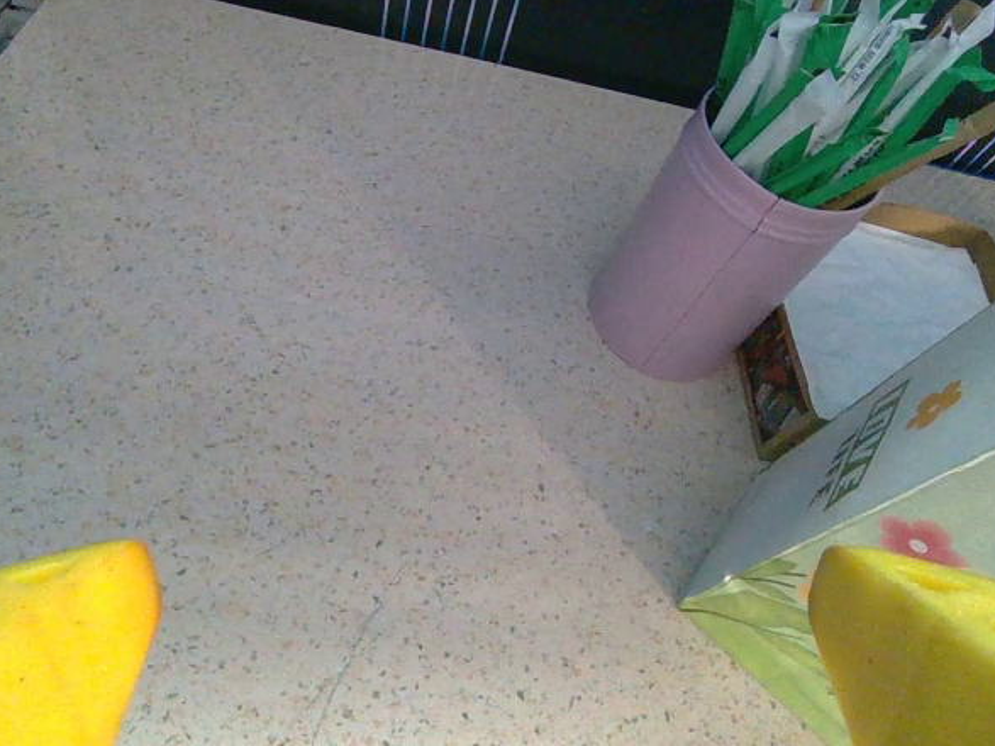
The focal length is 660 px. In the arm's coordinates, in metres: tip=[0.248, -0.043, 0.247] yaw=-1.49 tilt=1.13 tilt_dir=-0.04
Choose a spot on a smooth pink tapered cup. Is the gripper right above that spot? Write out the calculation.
Smooth pink tapered cup: pixel (712, 253)
Spot straight below the gripper: (343, 741)
Error right in the picture ≈ 0.155 m
Error up in the picture ≈ 0.216 m
Picture right, in the arm's axes = (cos(yaw), sin(yaw)) = (cos(-1.49), sin(-1.49)) = (0.081, -0.997)
Picture up, in the arm's axes = (-sin(yaw), cos(yaw)) = (0.997, 0.081)
Move = error right × picture right + error up × picture up = 0.155 × (0.081, -0.997) + 0.216 × (0.997, 0.081) = (0.228, -0.137) m
Goal = tip + move = (0.248, -0.043) + (0.228, -0.137) = (0.476, -0.180) m
Length of the move = √(0.228² + (-0.137)²) = 0.266 m
Lined up (within 0.02 m)? 0.266 ≥ 0.02, so no
